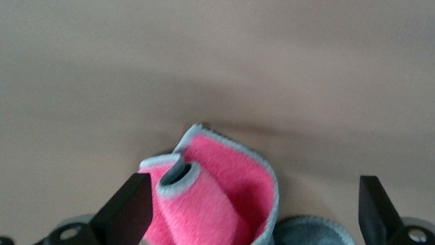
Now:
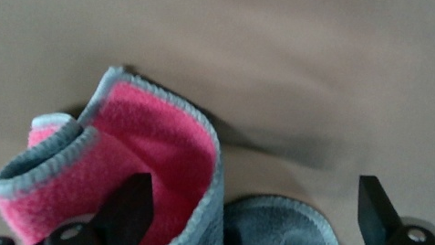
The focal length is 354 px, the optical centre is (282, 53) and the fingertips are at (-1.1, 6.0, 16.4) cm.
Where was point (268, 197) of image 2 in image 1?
[303, 217]
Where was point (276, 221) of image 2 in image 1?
[312, 232]
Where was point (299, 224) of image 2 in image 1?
[329, 234]
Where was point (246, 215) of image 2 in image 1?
[289, 231]
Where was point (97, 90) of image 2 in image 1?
[183, 141]
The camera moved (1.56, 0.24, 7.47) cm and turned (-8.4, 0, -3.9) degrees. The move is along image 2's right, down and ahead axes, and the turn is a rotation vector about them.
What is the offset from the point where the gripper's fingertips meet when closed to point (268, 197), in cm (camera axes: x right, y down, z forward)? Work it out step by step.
Same point in image 1: (303, 217)
Lens distortion: small
Corrected for the turn = (303, 217) rotated by (8.4, 0, 3.9) degrees = (293, 159)
Disparity in y = 159 - 197 = -38 px
Pixels from centre = 159 - 53 = 106 px
Depth = (focal length · move down - pixels from centre · move ahead) / disparity = (354 · 0.24 - 106 · 7.47) / (-38) = (84.96 - 791.82) / (-38) = -706.86 / (-38) = 18.6 cm
Right of the camera = (x - centre x) · depth / focal length = (268 - 282) · 18.6 / 354 = -0.7 cm
Down from the camera = (y - centre y) · depth / focal length = (197 - 53) · 18.6 / 354 = 7.6 cm
Offset = (right, down, depth) - fingertips = (-0.7, 7.6, 18.6) - (-1.1, 6.0, 16.4) = (0.4, 1.6, 2.2) cm
Between the fingers? no
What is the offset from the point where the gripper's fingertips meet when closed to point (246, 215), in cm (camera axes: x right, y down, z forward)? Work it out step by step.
Same point in image 1: (289, 231)
Lens distortion: small
Corrected for the turn = (289, 231) rotated by (8.4, 0, 3.9) degrees = (279, 170)
Disparity in y = 170 - 215 = -45 px
Pixels from centre = 170 - 53 = 117 px
Depth = (focal length · move down - pixels from centre · move ahead) / disparity = (354 · 0.24 - 117 · 7.47) / (-45) = (84.96 - 873.99) / (-45) = -789.03 / (-45) = 17.5 cm
Right of the camera = (x - centre x) · depth / focal length = (246 - 282) · 17.5 / 354 = -1.8 cm
Down from the camera = (y - centre y) · depth / focal length = (215 - 53) · 17.5 / 354 = 8.0 cm
Offset = (right, down, depth) - fingertips = (-1.8, 8.0, 17.5) - (-1.1, 6.0, 16.4) = (-0.7, 2.0, 1.1) cm
Between the fingers? no
